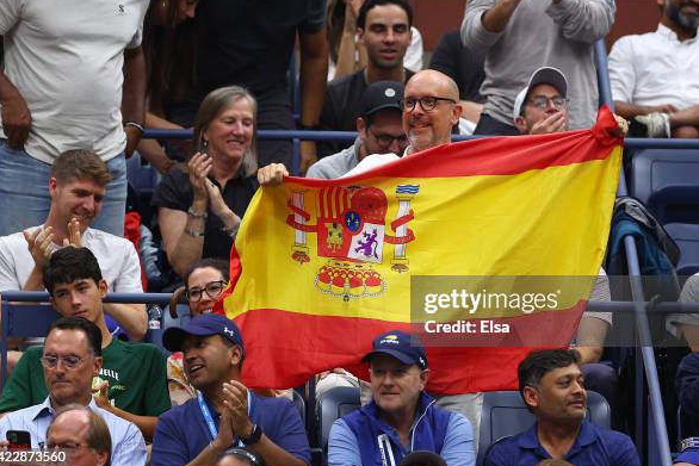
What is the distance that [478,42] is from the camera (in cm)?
2308

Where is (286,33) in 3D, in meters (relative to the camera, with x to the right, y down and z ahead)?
(-0.39, -1.24, 23.53)

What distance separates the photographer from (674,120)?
78.0 feet

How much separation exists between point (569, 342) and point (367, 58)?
682 centimetres

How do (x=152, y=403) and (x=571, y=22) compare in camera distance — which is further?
(x=571, y=22)

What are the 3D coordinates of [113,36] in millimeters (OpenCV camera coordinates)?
(-1321, -1104, 21169)

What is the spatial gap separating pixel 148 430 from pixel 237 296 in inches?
33.7

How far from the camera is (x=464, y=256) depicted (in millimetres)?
17954

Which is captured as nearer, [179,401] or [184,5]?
[179,401]

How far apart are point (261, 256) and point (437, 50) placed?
688 centimetres

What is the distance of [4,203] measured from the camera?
67.6ft

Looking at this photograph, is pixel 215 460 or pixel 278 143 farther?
pixel 278 143

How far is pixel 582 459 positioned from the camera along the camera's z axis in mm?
16924

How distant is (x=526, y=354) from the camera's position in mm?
17658

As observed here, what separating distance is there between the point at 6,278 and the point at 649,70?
6631mm

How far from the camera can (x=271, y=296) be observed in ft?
59.9

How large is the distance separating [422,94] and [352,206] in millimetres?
912

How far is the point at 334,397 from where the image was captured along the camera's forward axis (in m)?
18.1

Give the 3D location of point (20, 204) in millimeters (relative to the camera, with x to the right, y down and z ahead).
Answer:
(-1789, -156, 20545)

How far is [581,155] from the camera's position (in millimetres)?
18032

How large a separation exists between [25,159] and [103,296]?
249 cm
